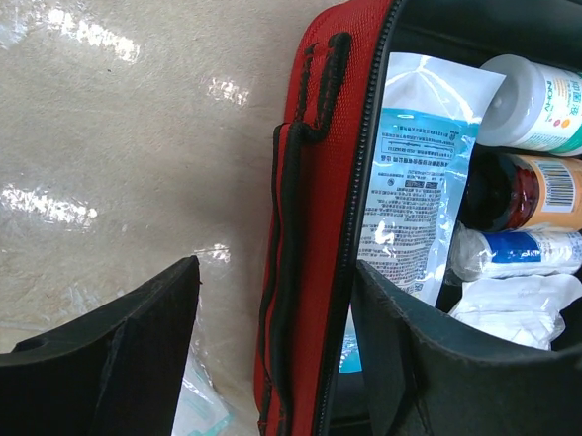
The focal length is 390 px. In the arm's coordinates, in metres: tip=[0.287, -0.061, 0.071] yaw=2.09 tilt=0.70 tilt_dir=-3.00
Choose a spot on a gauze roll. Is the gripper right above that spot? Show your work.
Gauze roll: at (521, 251)
Spot straight below the gripper: (243, 227)
Gap right in the image ≈ 0.150 m
Gap up in the image ≈ -0.017 m
Image right, in the arm's axes = (cos(yaw), sin(yaw)) = (cos(2.09), sin(2.09)) = (-0.496, 0.868)
Image up, in the arm's axes = (-sin(yaw), cos(yaw)) = (-0.868, -0.496)
Move = gap right * image right + gap up * image up = 0.150 * (-0.496, 0.868) + (-0.017) * (-0.868, -0.496) = (-0.060, 0.139) m
New position = tip + move = (0.287, -0.061) + (-0.060, 0.139) = (0.227, 0.078) m
Length of the move = sqrt((-0.060)^2 + 0.139^2) = 0.151 m
Lined up (within 0.02 m)? 0.151 >= 0.02, so no
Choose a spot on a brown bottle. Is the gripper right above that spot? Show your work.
Brown bottle: at (534, 194)
Spot straight below the gripper: (243, 227)
Gap right in the image ≈ 0.139 m
Gap up in the image ≈ 0.020 m
Image right, in the arm's axes = (cos(yaw), sin(yaw)) = (cos(2.09), sin(2.09)) = (-0.496, 0.868)
Image up, in the arm's axes = (-sin(yaw), cos(yaw)) = (-0.868, -0.496)
Move = gap right * image right + gap up * image up = 0.139 * (-0.496, 0.868) + 0.020 * (-0.868, -0.496) = (-0.086, 0.111) m
New position = tip + move = (0.287, -0.061) + (-0.086, 0.111) = (0.201, 0.050) m
Length of the move = sqrt((-0.086)^2 + 0.111^2) = 0.140 m
Lined up (within 0.02 m)? 0.140 >= 0.02, so no
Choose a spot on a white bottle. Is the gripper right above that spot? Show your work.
White bottle: at (545, 105)
Spot straight below the gripper: (243, 227)
Gap right in the image ≈ 0.135 m
Gap up in the image ≈ 0.063 m
Image right, in the arm's axes = (cos(yaw), sin(yaw)) = (cos(2.09), sin(2.09)) = (-0.496, 0.868)
Image up, in the arm's axes = (-sin(yaw), cos(yaw)) = (-0.868, -0.496)
Move = gap right * image right + gap up * image up = 0.135 * (-0.496, 0.868) + 0.063 * (-0.868, -0.496) = (-0.122, 0.086) m
New position = tip + move = (0.287, -0.061) + (-0.122, 0.086) = (0.165, 0.025) m
Length of the move = sqrt((-0.122)^2 + 0.086^2) = 0.149 m
Lined up (within 0.02 m)? 0.149 >= 0.02, so no
